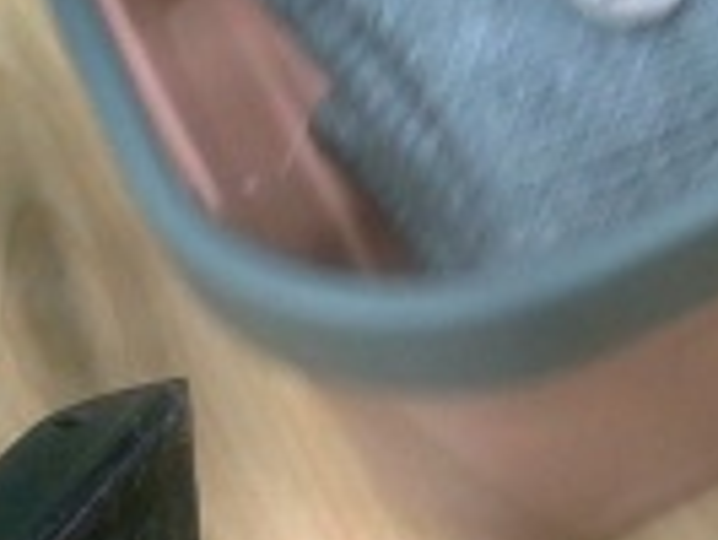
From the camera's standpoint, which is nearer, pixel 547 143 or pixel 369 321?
pixel 369 321

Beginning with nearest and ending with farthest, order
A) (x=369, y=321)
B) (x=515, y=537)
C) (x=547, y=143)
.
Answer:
(x=369, y=321), (x=547, y=143), (x=515, y=537)

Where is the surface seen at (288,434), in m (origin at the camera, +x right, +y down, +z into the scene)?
(-0.012, 0.030, 0.212)

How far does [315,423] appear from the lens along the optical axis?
0.212 m

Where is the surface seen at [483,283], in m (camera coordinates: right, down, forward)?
(0.012, 0.001, 0.109)

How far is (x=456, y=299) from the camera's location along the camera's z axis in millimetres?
109

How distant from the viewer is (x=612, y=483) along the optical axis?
0.166 m

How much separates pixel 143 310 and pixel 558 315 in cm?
13.9

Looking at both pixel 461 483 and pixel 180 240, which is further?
pixel 461 483

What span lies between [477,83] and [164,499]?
0.079 metres

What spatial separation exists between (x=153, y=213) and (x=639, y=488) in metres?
0.087

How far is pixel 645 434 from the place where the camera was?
6.14 inches

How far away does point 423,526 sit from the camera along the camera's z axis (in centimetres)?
19.2

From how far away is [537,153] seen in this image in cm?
14.6

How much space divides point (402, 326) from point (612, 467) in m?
0.064

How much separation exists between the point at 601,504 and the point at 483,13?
7.3 cm

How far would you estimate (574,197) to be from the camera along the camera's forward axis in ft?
0.471

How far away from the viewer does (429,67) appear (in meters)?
0.155

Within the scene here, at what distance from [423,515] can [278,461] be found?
3.3 cm

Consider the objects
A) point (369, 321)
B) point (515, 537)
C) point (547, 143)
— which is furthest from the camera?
point (515, 537)

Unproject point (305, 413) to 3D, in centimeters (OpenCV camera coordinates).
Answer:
(-0.9, 2.6, 21.4)

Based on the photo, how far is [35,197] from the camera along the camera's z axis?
0.849 ft
